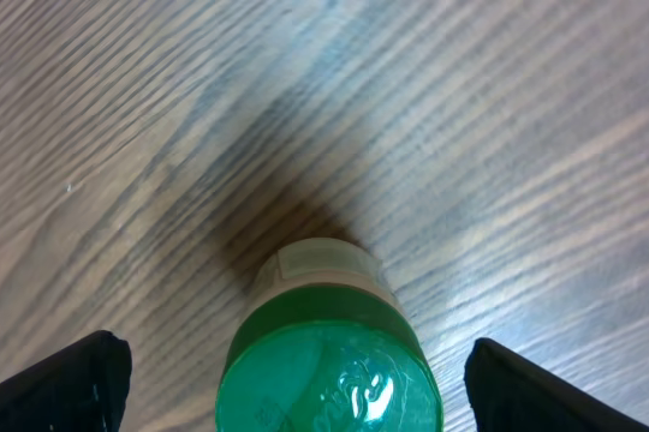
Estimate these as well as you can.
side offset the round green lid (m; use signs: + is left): -0.01
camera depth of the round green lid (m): 0.11
